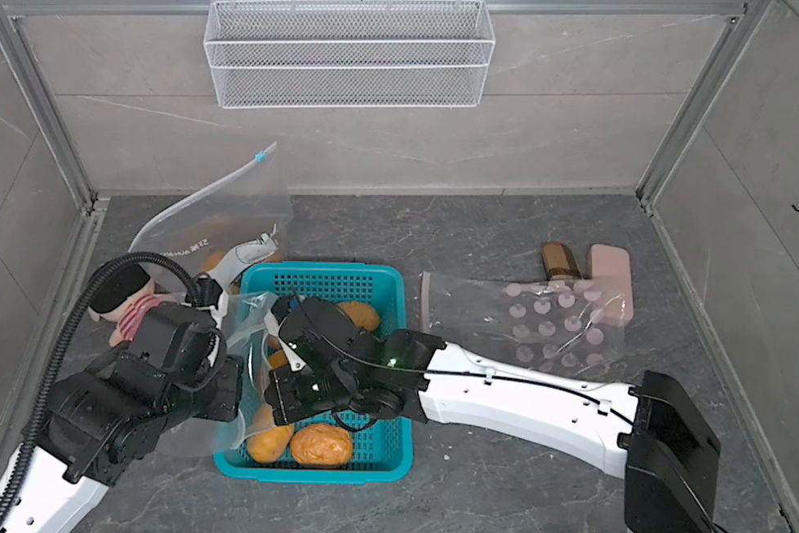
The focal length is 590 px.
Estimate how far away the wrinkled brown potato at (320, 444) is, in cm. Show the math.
Real size ≈ 9.3 cm
Edge pixels: (288, 444), (353, 444)
Size in pixels = 353 - 288 = 65 px
Distance = focal length × real size / size in pixels = 590 × 9.3 / 65 = 84.4 cm
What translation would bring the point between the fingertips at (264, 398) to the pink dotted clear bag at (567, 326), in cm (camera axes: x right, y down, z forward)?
46.7, -7.0, 17.2
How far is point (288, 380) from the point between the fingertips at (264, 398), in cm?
10.3
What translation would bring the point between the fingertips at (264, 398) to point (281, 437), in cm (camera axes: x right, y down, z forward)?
1.5, 7.6, 7.7
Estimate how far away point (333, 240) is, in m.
1.163
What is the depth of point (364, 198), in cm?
121.6
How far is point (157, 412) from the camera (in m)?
0.501
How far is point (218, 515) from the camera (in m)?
0.835
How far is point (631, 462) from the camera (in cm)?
43.9
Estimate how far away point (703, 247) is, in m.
1.130
